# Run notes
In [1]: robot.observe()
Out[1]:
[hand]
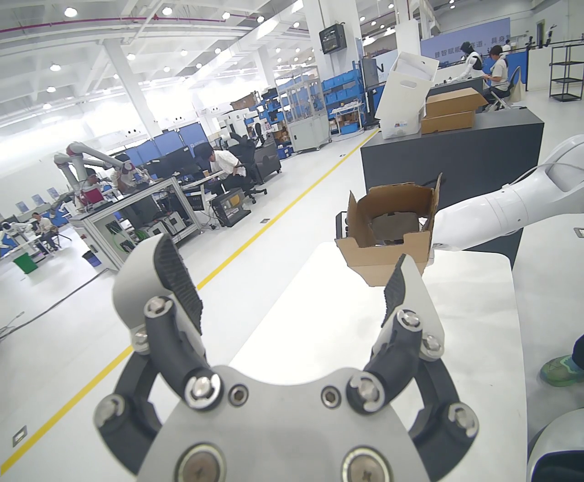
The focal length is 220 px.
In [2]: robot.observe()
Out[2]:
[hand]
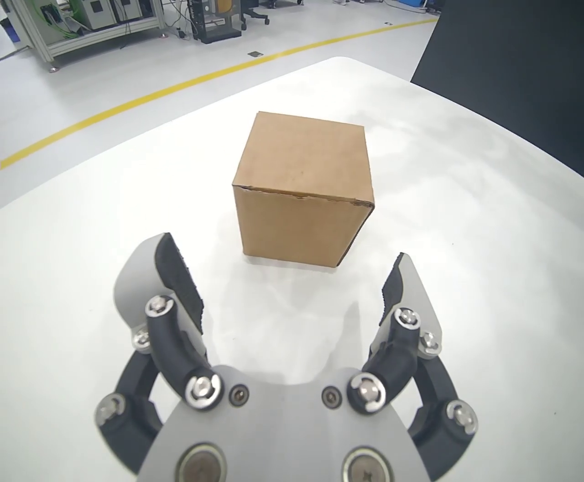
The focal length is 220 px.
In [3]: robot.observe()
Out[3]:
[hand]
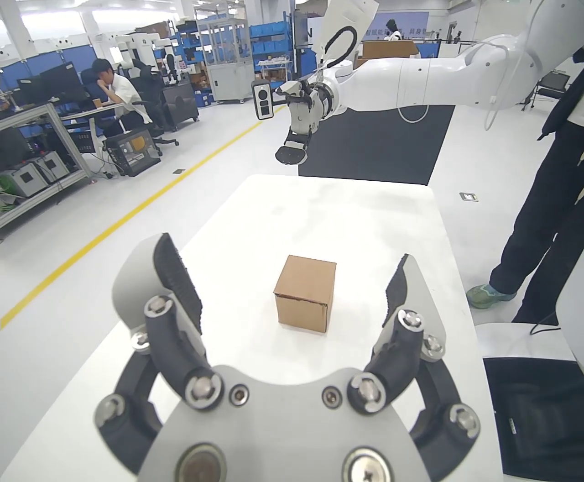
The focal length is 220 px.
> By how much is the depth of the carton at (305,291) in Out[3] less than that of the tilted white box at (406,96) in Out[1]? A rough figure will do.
69 cm.
